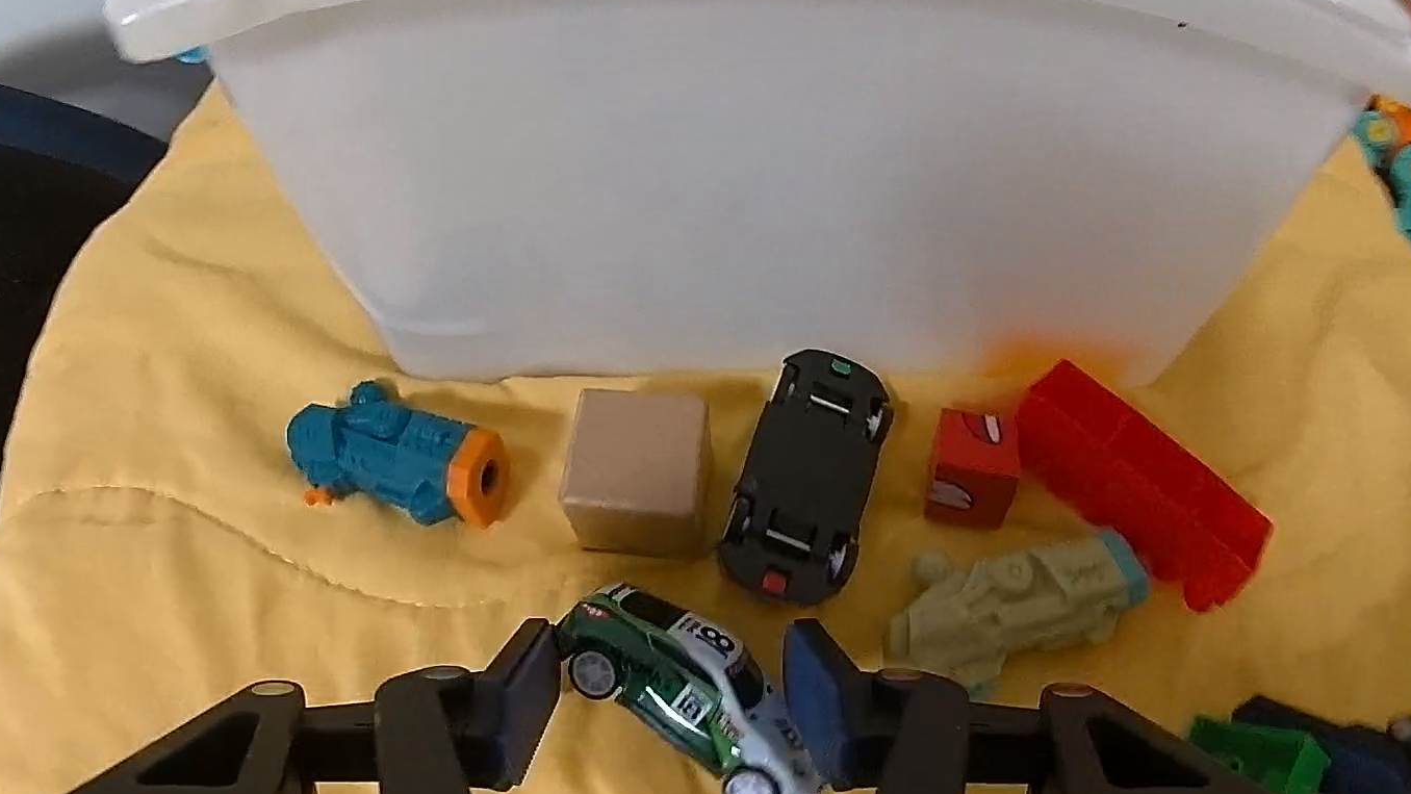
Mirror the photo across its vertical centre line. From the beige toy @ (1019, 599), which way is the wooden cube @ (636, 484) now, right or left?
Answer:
right
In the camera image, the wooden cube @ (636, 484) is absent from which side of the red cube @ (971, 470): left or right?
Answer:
right
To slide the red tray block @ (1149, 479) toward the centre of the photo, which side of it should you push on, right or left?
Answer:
right
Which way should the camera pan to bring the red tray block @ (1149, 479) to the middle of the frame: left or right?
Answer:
right
